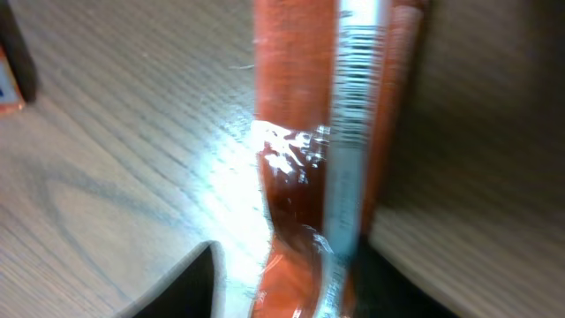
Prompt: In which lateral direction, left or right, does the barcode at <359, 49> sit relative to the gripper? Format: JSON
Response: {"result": "right"}

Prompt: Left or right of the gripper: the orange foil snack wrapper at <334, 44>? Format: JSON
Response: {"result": "right"}

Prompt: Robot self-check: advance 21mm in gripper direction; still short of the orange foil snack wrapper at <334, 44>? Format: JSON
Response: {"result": false}

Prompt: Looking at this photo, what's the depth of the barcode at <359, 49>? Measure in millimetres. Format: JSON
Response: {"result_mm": 76}

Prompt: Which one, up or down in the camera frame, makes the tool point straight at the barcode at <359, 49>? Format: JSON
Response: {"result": "up"}

